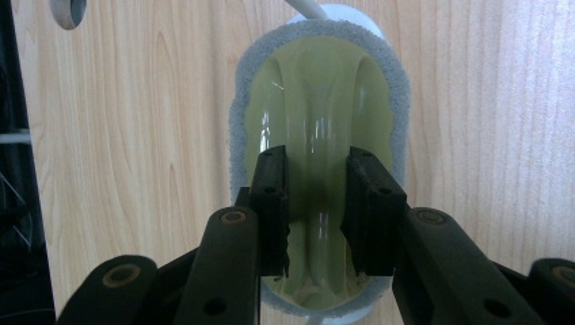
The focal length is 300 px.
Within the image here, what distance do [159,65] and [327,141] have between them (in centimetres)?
17.5

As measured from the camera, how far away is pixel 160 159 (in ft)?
0.757

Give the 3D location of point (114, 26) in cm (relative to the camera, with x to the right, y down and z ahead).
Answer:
(-13.6, -10.8, 23.0)

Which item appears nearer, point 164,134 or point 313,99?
point 313,99

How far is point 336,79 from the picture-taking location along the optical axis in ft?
0.320

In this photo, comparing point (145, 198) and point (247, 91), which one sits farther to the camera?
point (145, 198)

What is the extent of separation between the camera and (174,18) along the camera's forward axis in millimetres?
206

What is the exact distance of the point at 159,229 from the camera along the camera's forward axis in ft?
0.799

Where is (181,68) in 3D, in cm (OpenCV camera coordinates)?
(-7.6, -6.8, 21.0)

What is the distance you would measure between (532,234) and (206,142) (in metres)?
0.197

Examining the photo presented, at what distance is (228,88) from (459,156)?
0.471 feet

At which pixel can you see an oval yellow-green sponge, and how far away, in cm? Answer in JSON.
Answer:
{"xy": [319, 81], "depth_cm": 9.7}

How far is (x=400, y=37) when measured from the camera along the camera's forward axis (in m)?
0.154

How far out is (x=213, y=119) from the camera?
0.674 feet

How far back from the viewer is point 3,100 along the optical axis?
88.2 cm

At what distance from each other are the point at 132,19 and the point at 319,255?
0.743 feet

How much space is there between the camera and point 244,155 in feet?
0.394

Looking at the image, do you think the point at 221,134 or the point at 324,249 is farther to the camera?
the point at 221,134
